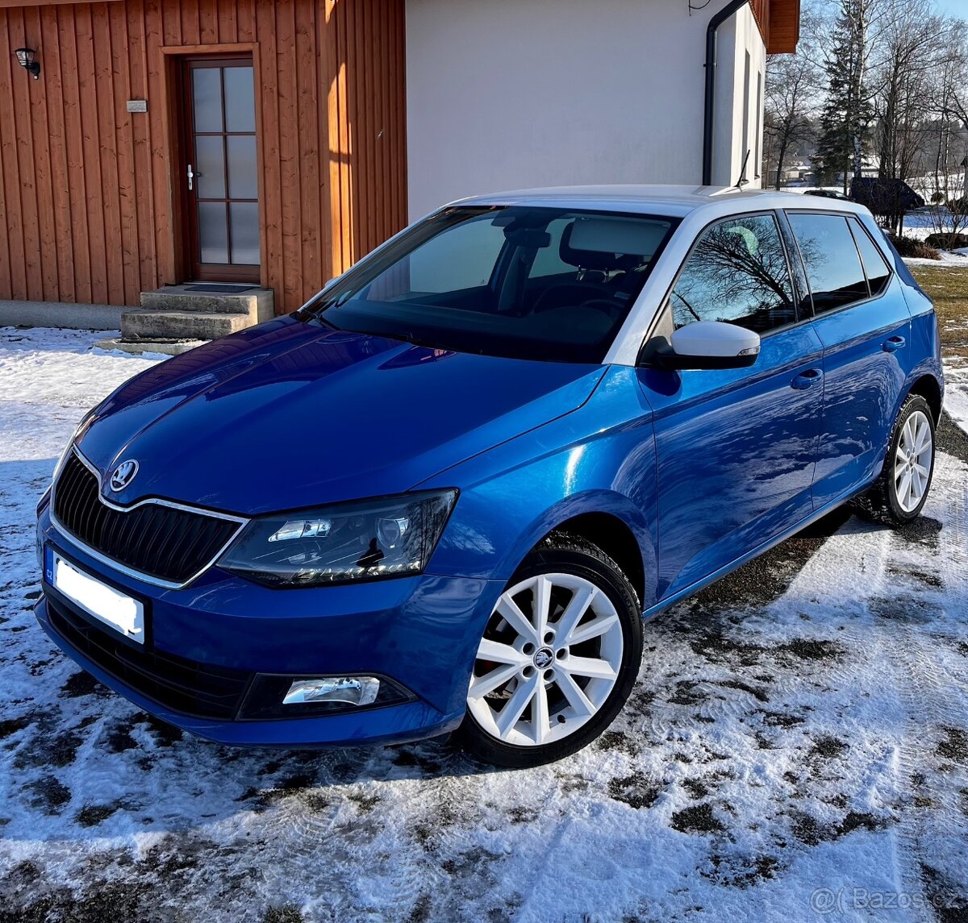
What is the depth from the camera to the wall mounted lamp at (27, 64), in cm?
1057.8
